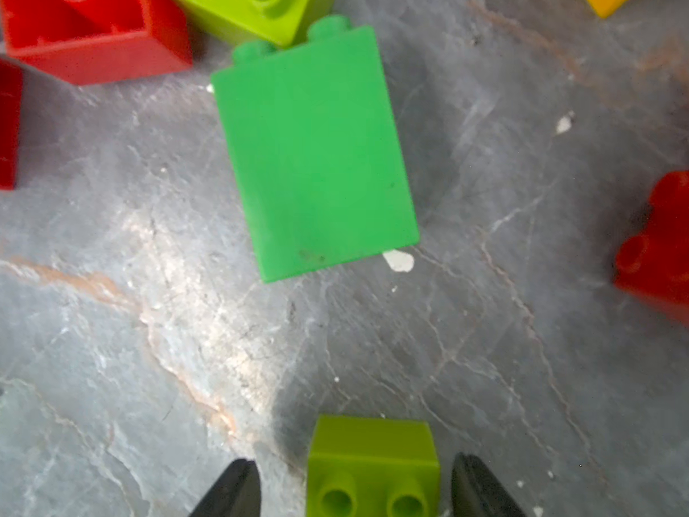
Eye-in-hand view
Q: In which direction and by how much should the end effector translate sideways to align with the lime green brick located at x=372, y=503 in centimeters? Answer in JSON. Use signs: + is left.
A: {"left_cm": -0.4}
